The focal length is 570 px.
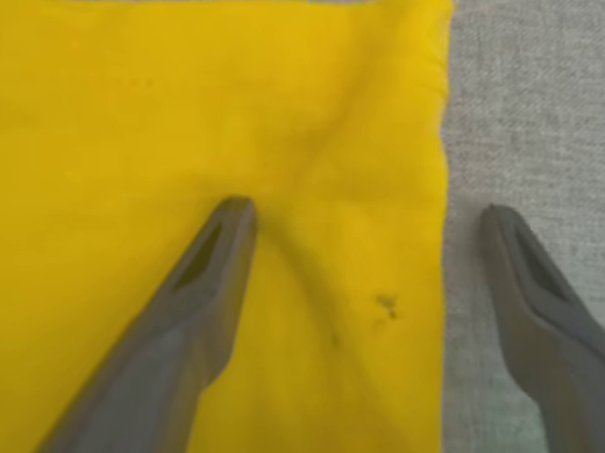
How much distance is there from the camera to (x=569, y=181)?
124 millimetres

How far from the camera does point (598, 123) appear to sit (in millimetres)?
128

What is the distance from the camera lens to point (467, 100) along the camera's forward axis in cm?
12.8

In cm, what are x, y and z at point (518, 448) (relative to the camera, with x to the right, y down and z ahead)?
(4.1, 4.2, 11.0)

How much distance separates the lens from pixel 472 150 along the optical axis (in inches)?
4.90

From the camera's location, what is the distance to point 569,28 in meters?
0.13

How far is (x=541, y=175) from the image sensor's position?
124mm

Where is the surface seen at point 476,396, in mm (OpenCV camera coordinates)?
(33, 32, 110)

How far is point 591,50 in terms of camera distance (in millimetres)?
133

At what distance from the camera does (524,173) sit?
0.406 ft

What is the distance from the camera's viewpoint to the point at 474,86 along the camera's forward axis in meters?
0.13
